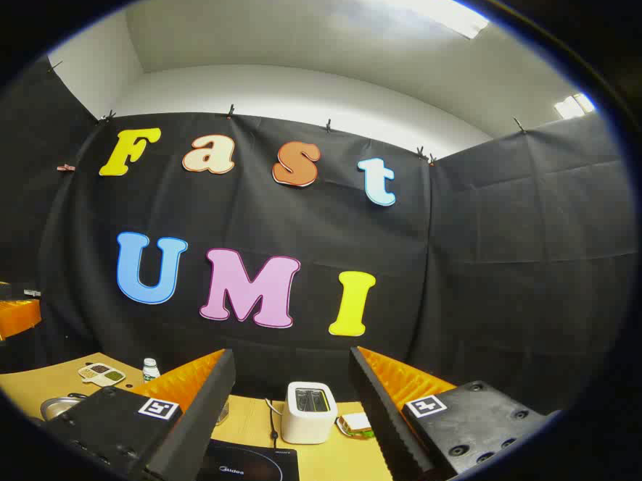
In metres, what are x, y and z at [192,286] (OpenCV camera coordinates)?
(-0.513, 0.211, 0.816)

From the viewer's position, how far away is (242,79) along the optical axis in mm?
1232

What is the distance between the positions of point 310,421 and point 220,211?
0.922 m

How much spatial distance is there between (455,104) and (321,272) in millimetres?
2153

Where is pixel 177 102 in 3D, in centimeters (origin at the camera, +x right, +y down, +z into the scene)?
(-89.0, -105.0, 104.4)

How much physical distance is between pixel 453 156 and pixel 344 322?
1.186 m

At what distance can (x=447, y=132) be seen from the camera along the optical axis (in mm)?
1573

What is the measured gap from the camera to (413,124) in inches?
58.15

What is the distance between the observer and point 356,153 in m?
1.153

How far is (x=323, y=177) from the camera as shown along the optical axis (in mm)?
1066

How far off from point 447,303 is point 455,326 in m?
0.130

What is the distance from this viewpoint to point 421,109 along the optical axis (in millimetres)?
1599

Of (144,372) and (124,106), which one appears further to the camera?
(124,106)

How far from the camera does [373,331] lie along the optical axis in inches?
36.89

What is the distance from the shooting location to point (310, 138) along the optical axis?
1127 millimetres

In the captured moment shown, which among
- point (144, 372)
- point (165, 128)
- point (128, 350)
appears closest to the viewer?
point (144, 372)

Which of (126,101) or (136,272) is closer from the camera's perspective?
(136,272)
